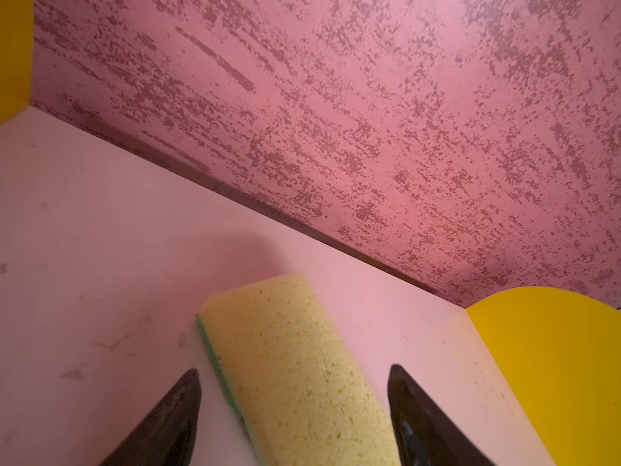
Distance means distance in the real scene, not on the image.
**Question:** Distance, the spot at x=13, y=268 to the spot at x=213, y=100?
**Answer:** Straight line: 0.171 meters.

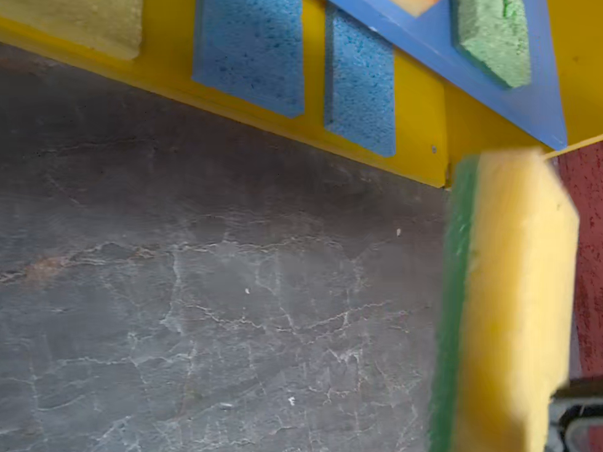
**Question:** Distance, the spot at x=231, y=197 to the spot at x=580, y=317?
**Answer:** Straight line: 0.691 meters.

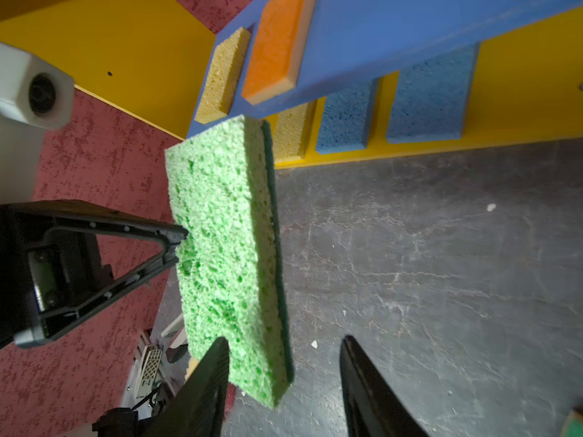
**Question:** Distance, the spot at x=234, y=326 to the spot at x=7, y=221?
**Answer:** Straight line: 0.112 meters.

